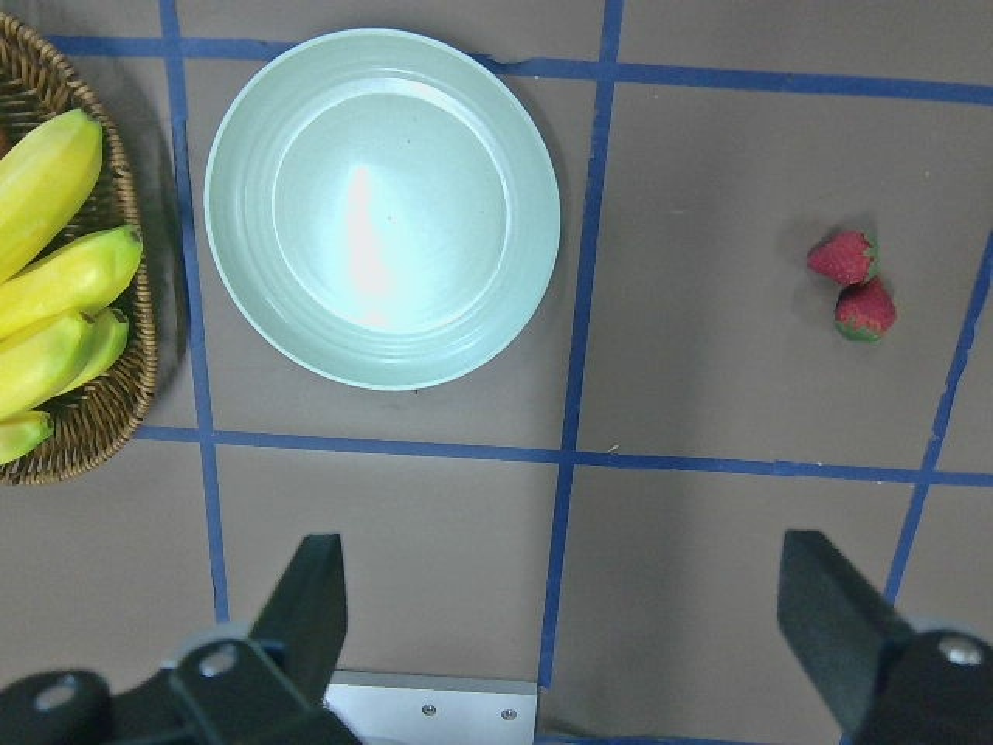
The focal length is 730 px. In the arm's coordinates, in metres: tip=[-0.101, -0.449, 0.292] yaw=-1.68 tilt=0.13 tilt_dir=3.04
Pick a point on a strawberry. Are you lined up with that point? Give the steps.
Strawberry: at (846, 259)
Spot straight below the gripper: (537, 283)
Error right in the picture ≈ 0.172 m
Error up in the picture ≈ 0.011 m
Picture right, in the arm's axes = (cos(yaw), sin(yaw)) = (cos(-1.68), sin(-1.68)) = (-0.109, -0.994)
Picture up, in the arm's axes = (-sin(yaw), cos(yaw)) = (0.994, -0.109)
Move = error right · picture right + error up · picture up = 0.172 · (-0.109, -0.994) + 0.011 · (0.994, -0.109) = (-0.008, -0.172) m
New position = tip + move = (-0.101, -0.449) + (-0.008, -0.172) = (-0.109, -0.621) m
Length of the move = √((-0.008)² + (-0.172)²) = 0.172 m
Lined up (within 0.02 m)? 0.172 ≥ 0.02, so no
